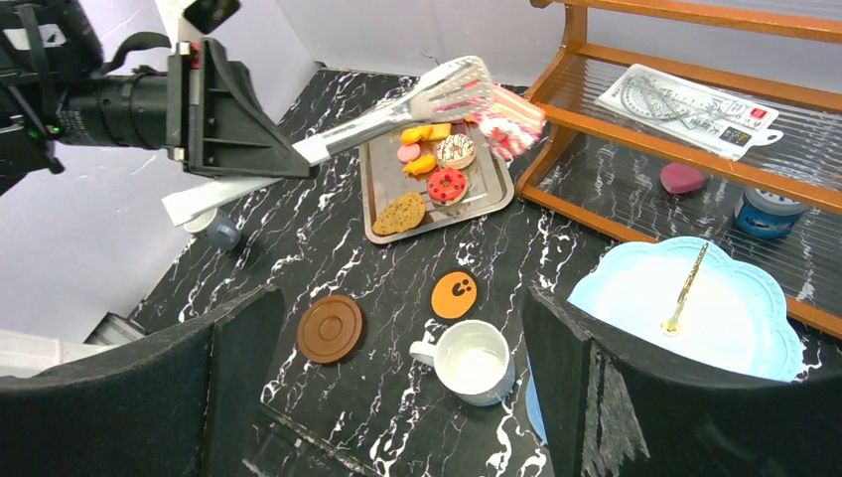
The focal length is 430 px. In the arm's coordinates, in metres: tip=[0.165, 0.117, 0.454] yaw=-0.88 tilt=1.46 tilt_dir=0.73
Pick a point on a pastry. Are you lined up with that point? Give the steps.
Pastry: at (506, 119)
Where the gripper would land, going straight down: (533, 455)
Offset right in the image ≈ 0.043 m, ignoring height (the point only appears left of the landing spot because of the viewpoint)
Offset up in the image ≈ 0.211 m
Image right, in the arm's axes = (cos(yaw), sin(yaw)) = (cos(-0.88), sin(-0.88)) = (0.637, -0.771)
Image up, in the arm's axes = (-sin(yaw), cos(yaw)) = (0.771, 0.637)
Move = offset right · image right + offset up · image up = 0.043 · (0.637, -0.771) + 0.211 · (0.771, 0.637) = (0.190, 0.101) m
Goal = tip + move = (0.165, 0.117) + (0.190, 0.101) = (0.355, 0.218) m
Length of the move = √(0.190² + 0.101²) = 0.215 m
Lined up (within 0.02 m)? 0.215 ≥ 0.02, so no
